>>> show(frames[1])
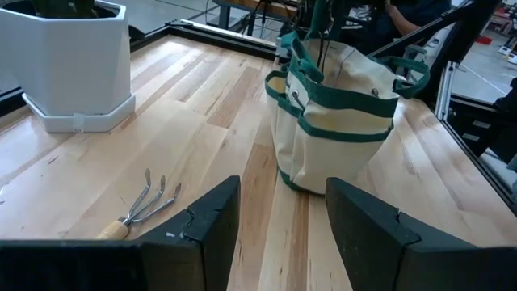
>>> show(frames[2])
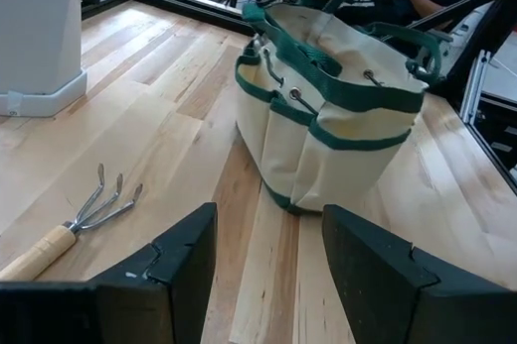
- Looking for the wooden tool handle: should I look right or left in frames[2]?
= left
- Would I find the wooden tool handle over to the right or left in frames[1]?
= left
